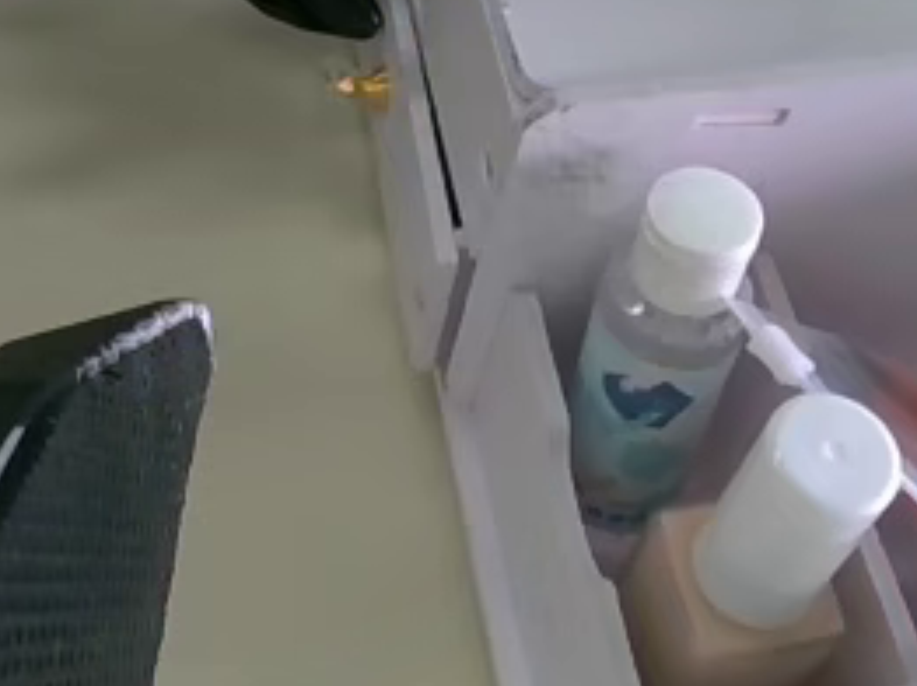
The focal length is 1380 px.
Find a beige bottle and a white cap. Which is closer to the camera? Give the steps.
Beige bottle: at (726, 596), depth: about 25.0 cm
White cap: at (817, 474), depth: about 22.7 cm
Depths: 22.7 < 25.0
Closer to the camera: white cap
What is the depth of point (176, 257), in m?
0.360
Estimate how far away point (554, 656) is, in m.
0.280
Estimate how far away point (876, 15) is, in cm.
29.3
